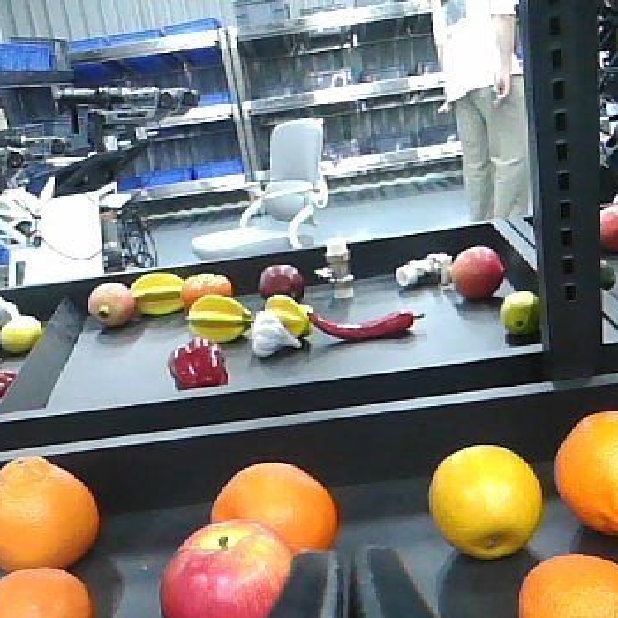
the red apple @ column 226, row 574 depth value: 546mm.
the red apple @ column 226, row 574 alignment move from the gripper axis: 69mm left; 228mm down.
